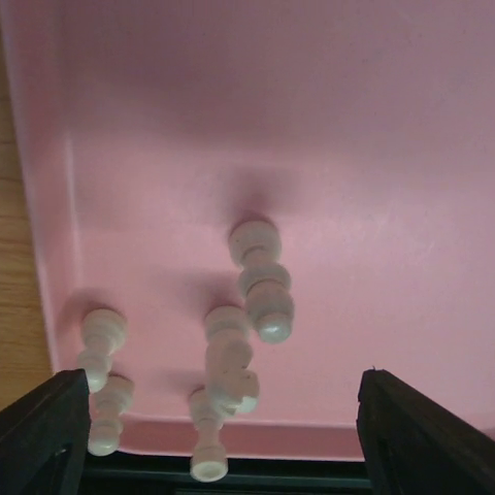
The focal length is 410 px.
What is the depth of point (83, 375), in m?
0.093
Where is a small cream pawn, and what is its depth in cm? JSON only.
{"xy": [114, 399], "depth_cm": 15.7}
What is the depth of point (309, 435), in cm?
18.2
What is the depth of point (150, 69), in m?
0.103
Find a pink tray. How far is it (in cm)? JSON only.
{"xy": [385, 128], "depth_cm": 11.3}
